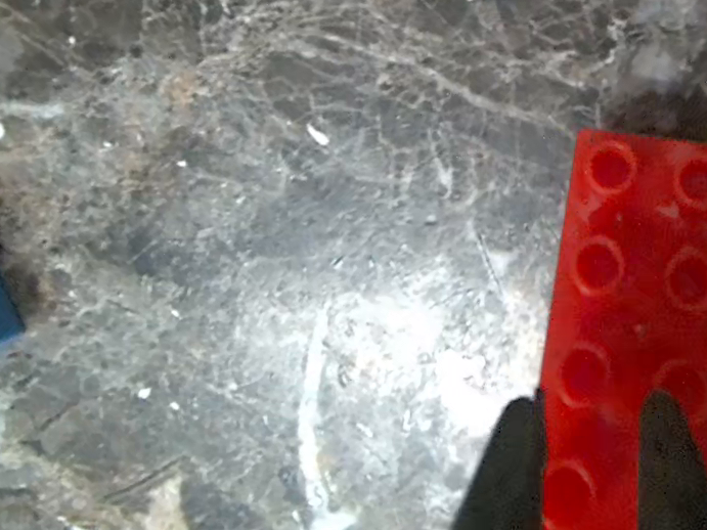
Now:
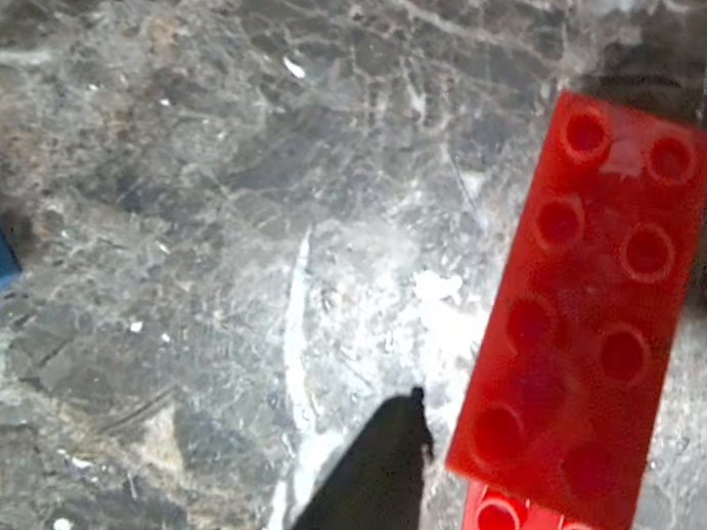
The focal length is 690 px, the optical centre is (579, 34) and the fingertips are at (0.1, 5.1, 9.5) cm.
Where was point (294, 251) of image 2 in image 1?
[311, 323]
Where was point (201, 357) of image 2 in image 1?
[210, 427]
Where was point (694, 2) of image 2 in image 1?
out of view
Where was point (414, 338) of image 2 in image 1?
[434, 418]
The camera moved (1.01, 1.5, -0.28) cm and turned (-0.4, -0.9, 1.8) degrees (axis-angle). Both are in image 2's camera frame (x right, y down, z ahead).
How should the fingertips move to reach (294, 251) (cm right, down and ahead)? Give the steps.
In image 1: (311, 323)
Lens distortion: small
Corrected for the turn = (311, 323) rotated by (0.4, 0.9, -1.8) degrees = (333, 324)
Disparity in y = 324 − 251 = 73 px
Pixels from centre = 324 − 34 = 290 px
Depth = (focal length × move down − pixels from centre × move ahead) ÷ disparity = (690 × 1.5 − 290 × (-0.28)) ÷ 73 = (1035 − (-81.2)) ÷ 73 = 1116.2 ÷ 73 = 15.3 cm
Right of the camera ≈ -6.3 cm
Down from the camera ≈ 4.5 cm
Offset = (right, down, depth) − fingertips = (-6.3, 4.5, 15.3) − (0.1, 5.1, 9.5) = (-6.4, -0.6, 5.8) cm
Between the fingers? no
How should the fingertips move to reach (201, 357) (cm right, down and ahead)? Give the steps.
In image 1: (210, 427)
Lens distortion: small
Corrected for the turn = (210, 427) rotated by (0.4, 0.9, -1.8) degrees = (238, 429)
Disparity in y = 429 − 357 = 72 px
Pixels from centre = 429 − 34 = 395 px
Depth = (focal length × move down − pixels from centre × move ahead) ÷ disparity = (690 × 1.5 − 395 × (-0.28)) ÷ 72 = (1035 − (-110.6)) ÷ 72 = 1145.6 ÷ 72 = 15.9 cm
Right of the camera ≈ -8.7 cm
Down from the camera ≈ 7.0 cm
Offset = (right, down, depth) − fingertips = (-8.7, 7.0, 15.9) − (0.1, 5.1, 9.5) = (-8.8, 1.9, 6.4) cm
Between the fingers? no
